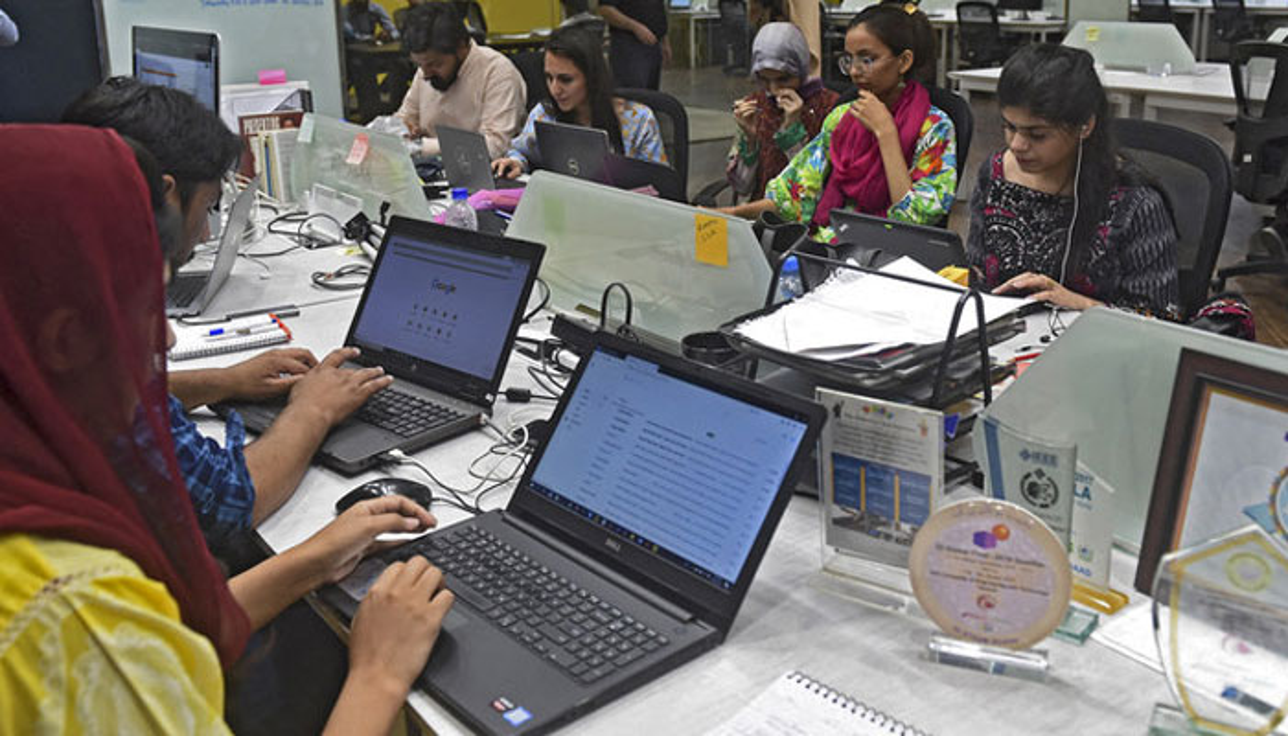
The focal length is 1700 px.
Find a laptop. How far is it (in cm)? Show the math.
Position in the image: (427, 341)
Endpoints: (332, 466), (501, 238)
Apparent size = sqrt((501 - 332)^2 + (466 - 238)^2) = 284 px
Physical size ≈ 36.6 cm
Distance from the camera = focal length * physical size / apparent size = 1700 * 36.6 / 284 = 219.1 cm
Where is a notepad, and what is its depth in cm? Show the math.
Position in the image: (227, 345)
Endpoints: (168, 354), (289, 333)
Apparent size = sqrt((289 - 168)^2 + (354 - 333)^2) = 123 px
Physical size ≈ 17.9 cm
Distance from the camera = focal length * physical size / apparent size = 1700 * 17.9 / 123 = 247.4 cm
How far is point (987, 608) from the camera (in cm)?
162.6
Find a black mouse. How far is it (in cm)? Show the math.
Position in the image: (385, 490)
Endpoints: (335, 503), (429, 490)
Apparent size = sqrt((429 - 335)^2 + (503 - 490)^2) = 95 px
Physical size ≈ 10.7 cm
Distance from the camera = focal length * physical size / apparent size = 1700 * 10.7 / 95 = 191.5 cm
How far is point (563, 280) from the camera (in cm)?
253.4
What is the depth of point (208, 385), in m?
2.210
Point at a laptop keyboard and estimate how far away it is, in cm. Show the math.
Position in the image: (538, 604)
Endpoints: (420, 540), (635, 659)
Apparent size = sqrt((635 - 420)^2 + (659 - 540)^2) = 246 px
Physical size ≈ 24.7 cm
Distance from the camera = focal length * physical size / apparent size = 1700 * 24.7 / 246 = 170.7 cm
